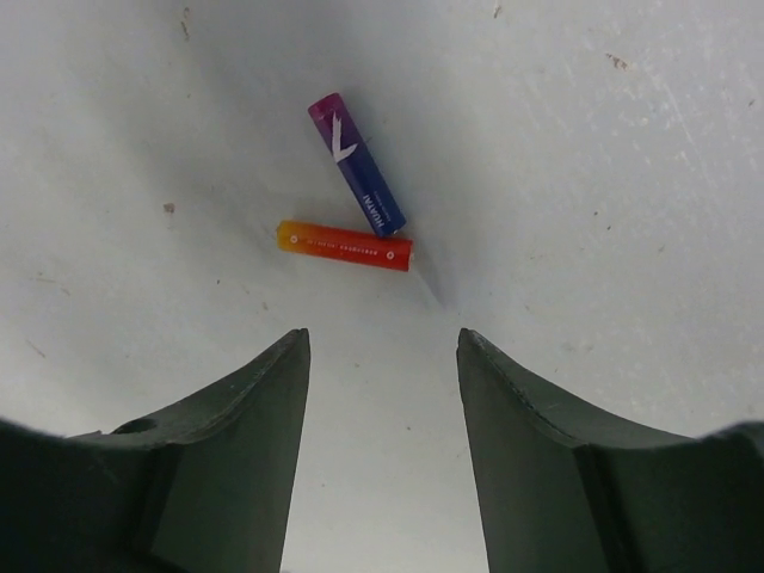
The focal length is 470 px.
Q: how long the red-orange cylinder at (344, 245) in real life
Answer in a sentence.
A: I make the red-orange cylinder at (344, 245) about 4.4 cm.
Q: How much is the distance from the blue-purple cylinder at (356, 162) to the red-orange cylinder at (344, 245)? Tell me briefly.
A: Estimated: 2.6 cm.
